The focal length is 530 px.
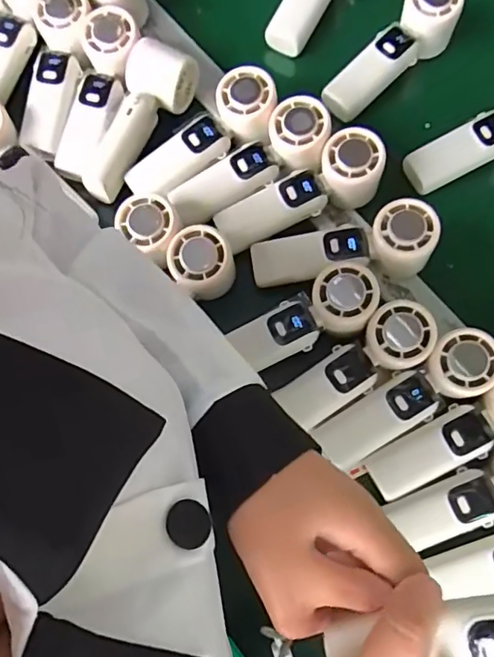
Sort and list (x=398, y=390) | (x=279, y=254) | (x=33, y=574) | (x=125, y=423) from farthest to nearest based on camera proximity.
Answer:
(x=279, y=254) → (x=398, y=390) → (x=125, y=423) → (x=33, y=574)

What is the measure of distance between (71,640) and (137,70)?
1.706 feet

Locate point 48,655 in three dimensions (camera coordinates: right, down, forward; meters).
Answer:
(-0.054, 0.090, 0.139)

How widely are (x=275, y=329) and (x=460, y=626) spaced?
0.949ft

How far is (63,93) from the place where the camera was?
54.3 cm

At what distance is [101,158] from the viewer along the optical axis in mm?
513

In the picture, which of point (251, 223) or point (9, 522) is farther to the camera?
point (251, 223)

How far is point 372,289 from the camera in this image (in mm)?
448

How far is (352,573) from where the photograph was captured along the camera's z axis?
0.231 metres

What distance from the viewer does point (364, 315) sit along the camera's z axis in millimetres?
445

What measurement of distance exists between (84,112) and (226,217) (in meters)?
0.177

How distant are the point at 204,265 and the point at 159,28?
0.308 m

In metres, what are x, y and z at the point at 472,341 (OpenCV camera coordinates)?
(0.185, 0.011, 0.432)

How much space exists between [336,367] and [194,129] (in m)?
0.266

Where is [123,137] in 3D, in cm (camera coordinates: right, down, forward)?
(-11.7, -18.1, 51.3)

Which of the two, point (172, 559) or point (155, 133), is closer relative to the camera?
point (172, 559)

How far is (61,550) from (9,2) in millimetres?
602

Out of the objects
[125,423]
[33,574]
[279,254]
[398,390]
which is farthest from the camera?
[279,254]

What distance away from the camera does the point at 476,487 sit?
0.417 meters

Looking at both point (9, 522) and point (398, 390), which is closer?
point (9, 522)

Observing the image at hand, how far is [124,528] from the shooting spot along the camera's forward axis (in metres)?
0.187

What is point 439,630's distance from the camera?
0.207m

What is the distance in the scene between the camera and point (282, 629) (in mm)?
223
